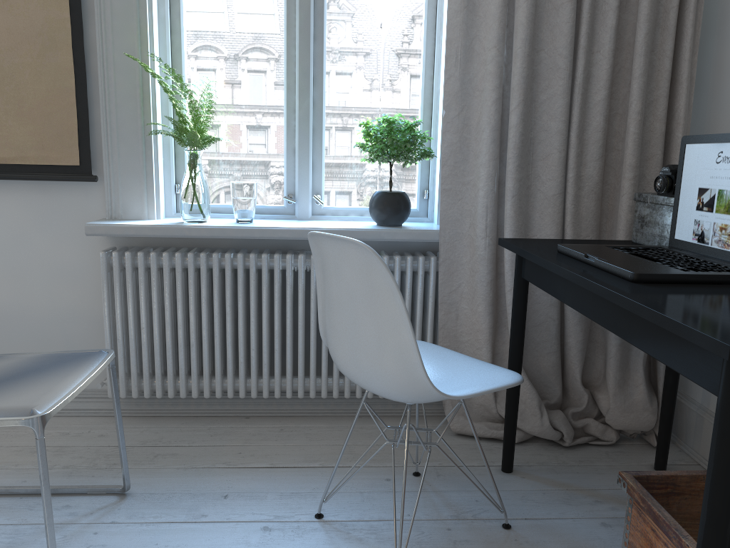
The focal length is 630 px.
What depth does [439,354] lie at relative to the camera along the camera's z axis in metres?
1.85

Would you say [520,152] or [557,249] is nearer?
[557,249]

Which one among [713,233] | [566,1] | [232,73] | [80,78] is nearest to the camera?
[713,233]

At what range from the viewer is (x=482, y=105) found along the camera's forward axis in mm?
2101

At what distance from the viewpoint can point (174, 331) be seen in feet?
7.62

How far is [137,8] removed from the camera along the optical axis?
2172 mm

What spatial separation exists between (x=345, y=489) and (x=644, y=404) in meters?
1.08

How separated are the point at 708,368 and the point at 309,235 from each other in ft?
2.93

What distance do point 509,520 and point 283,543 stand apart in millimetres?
637

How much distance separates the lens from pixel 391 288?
1393 millimetres

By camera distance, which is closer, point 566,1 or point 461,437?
point 566,1

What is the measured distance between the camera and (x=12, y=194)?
229 centimetres

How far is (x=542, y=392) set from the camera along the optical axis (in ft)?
7.48

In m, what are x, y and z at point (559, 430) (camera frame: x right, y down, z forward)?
(0.68, 0.51, 2.22)

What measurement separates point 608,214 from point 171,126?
5.31ft

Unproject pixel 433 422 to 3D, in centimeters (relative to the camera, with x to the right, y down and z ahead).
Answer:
(27, 53, 245)

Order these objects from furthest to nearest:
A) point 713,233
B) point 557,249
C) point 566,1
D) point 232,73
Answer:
point 232,73
point 566,1
point 557,249
point 713,233

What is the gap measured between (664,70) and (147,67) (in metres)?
1.71

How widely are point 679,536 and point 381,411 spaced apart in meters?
1.37

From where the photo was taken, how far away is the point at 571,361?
87.6 inches

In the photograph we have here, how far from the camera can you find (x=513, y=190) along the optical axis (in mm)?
2094

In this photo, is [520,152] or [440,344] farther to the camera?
[440,344]

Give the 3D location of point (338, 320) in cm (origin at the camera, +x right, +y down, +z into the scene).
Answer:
(-6, 8, 155)
